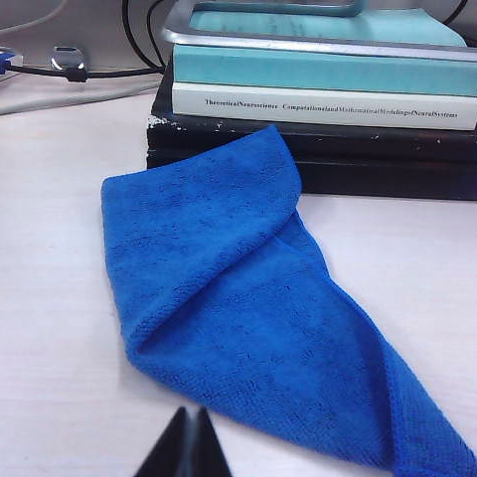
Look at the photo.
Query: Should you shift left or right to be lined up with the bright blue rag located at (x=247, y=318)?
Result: right
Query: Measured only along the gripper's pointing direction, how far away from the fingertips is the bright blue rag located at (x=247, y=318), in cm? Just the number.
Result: 13.4
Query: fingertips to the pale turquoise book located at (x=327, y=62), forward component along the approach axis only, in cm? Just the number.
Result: 32.4
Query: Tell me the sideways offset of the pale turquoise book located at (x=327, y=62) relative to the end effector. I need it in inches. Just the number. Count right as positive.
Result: +3.1
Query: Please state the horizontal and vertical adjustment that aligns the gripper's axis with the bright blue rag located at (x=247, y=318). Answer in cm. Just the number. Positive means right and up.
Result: +1.5, -9.3
